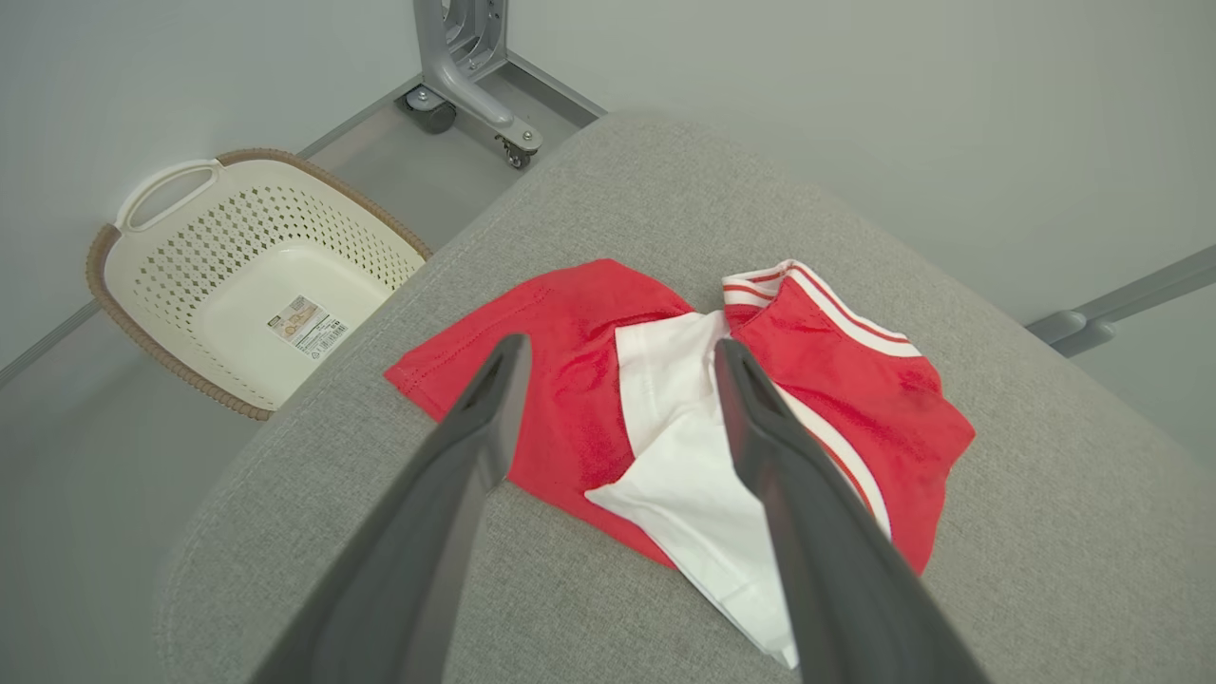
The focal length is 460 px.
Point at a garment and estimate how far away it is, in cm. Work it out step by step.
Pixel: (846, 380)
Opposite edges: (769, 270), (944, 493)
Size in pixels = sqrt((944 - 769)^2 + (493 - 270)^2) = 283 px
Real size: about 14.1 cm
Distance = focal length * real size / size in pixels = 460 * 14.1 / 283 = 22.9 cm
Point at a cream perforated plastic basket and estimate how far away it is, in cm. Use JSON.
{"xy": [171, 286], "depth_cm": 47.6}
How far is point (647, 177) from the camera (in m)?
0.332
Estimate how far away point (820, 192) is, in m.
0.368
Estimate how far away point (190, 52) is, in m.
0.395
